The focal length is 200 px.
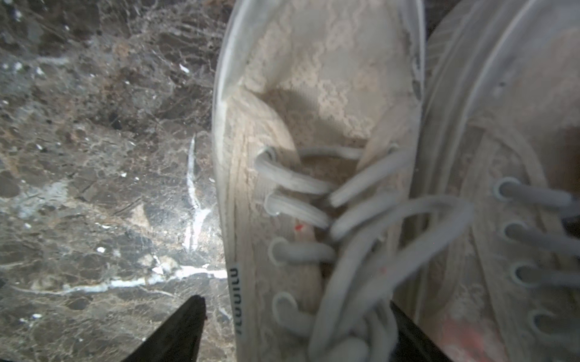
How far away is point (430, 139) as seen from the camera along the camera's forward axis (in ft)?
0.307

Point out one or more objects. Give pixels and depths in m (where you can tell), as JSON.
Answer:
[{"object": "marble table", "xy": [94, 157], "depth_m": 0.129}, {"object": "beige lace shoe", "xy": [313, 78]}]

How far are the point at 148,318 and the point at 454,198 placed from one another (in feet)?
0.663

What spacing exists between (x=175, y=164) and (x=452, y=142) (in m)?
0.148

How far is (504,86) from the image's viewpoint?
78 mm

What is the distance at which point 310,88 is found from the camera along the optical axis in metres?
0.086

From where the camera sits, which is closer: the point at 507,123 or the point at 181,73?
the point at 507,123

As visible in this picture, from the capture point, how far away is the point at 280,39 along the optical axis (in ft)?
0.259

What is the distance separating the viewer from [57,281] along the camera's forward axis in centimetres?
14.4

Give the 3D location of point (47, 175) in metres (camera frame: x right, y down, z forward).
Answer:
(-0.154, -0.007, 0.131)

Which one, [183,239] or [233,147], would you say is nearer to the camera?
[233,147]

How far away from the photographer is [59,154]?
129mm

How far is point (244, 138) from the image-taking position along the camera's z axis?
79mm

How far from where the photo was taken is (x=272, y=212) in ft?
0.237

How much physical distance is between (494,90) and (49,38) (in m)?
0.225

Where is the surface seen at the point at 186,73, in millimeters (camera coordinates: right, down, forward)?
(-60, -63, 121)

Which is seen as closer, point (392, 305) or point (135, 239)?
point (392, 305)
